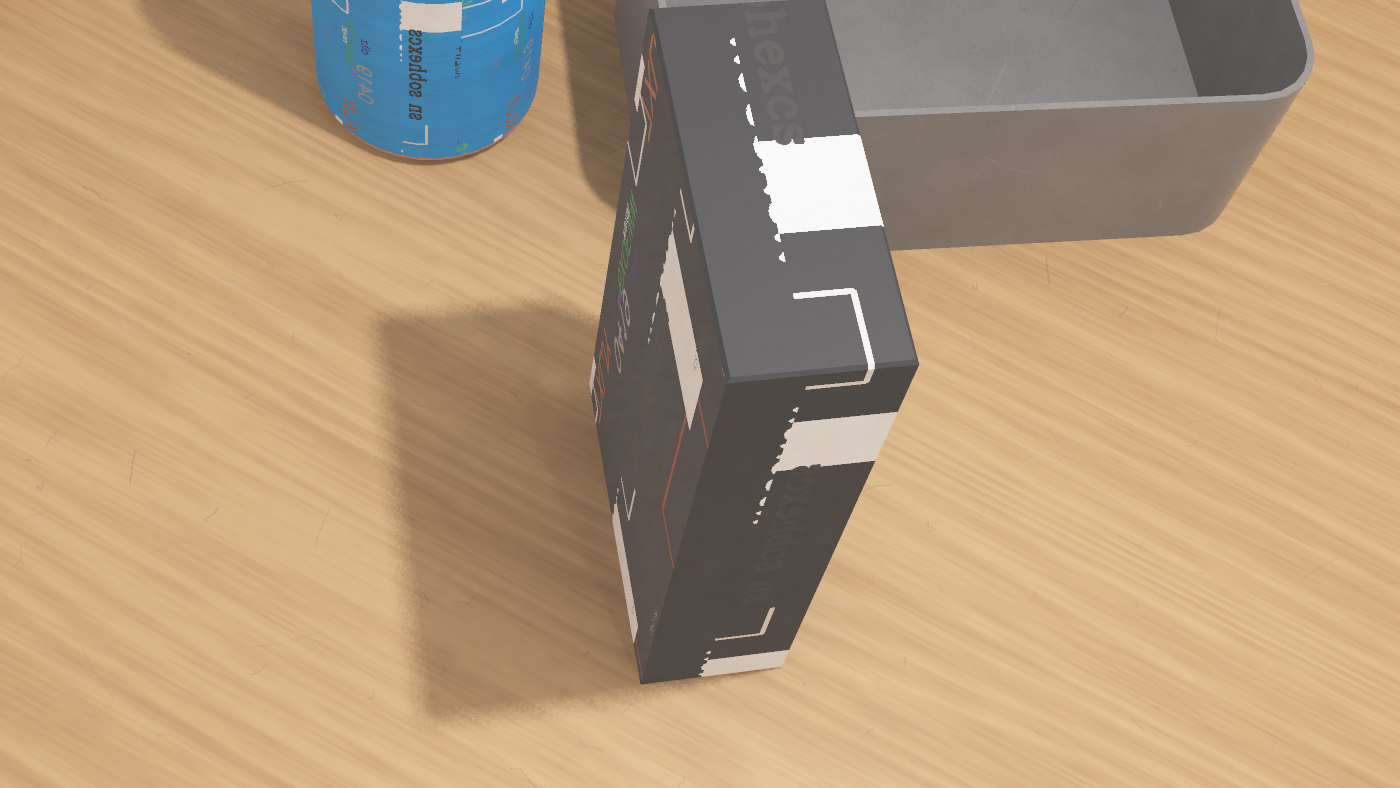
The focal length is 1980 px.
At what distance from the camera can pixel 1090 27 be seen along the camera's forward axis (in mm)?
635

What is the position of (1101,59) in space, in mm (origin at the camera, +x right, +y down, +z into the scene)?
(128, -107, 629)

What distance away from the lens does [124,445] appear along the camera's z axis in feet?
1.73

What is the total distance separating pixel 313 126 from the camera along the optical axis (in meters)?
0.58

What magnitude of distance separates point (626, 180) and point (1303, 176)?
0.26m

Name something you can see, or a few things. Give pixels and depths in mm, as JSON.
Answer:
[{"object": "box", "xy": [741, 334], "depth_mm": 374}]

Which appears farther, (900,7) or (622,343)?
(900,7)

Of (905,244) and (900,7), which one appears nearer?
(905,244)

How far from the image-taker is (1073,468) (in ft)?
1.84

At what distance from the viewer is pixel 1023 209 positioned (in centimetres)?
57.7

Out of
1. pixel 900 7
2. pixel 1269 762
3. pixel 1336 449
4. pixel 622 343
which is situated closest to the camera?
pixel 622 343

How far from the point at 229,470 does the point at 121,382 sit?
1.58 inches

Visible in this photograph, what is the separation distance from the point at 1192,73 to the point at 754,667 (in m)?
0.25

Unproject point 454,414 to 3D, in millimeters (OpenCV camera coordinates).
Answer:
(-68, 6, 544)

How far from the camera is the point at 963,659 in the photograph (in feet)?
1.73

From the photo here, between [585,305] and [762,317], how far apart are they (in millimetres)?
195

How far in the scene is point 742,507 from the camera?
1.386 feet

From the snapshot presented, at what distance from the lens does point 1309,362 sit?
0.59 m
